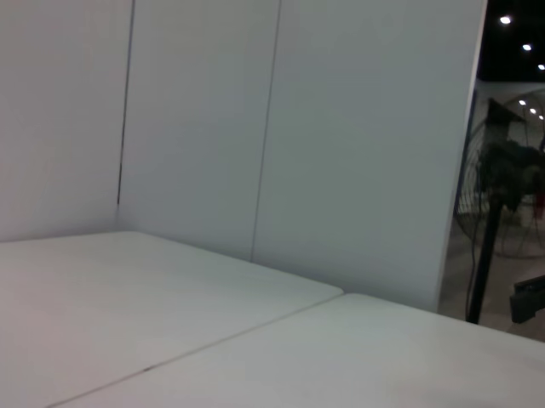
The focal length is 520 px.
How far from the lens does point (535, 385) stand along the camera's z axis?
23.90 inches

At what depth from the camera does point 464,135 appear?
0.87 m

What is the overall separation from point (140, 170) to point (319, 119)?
48.0 centimetres

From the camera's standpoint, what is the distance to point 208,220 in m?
1.15

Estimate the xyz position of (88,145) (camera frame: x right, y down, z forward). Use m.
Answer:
(-0.396, -0.138, 1.159)

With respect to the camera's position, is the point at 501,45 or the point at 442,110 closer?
the point at 442,110

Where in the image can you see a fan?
(494, 178)

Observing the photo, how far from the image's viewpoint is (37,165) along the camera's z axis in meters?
1.06

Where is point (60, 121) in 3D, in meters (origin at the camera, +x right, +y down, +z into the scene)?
(-0.428, -0.181, 1.086)

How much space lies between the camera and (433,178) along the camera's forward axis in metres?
0.90

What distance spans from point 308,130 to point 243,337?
48.9 centimetres

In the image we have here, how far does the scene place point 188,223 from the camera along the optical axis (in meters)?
1.18

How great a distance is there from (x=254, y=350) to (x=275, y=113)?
1.851 ft

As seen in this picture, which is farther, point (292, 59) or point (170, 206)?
point (170, 206)

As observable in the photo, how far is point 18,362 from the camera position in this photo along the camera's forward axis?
52.8 cm

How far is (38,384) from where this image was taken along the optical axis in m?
0.49

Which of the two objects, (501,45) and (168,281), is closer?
(168,281)

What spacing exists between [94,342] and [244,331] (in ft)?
0.62
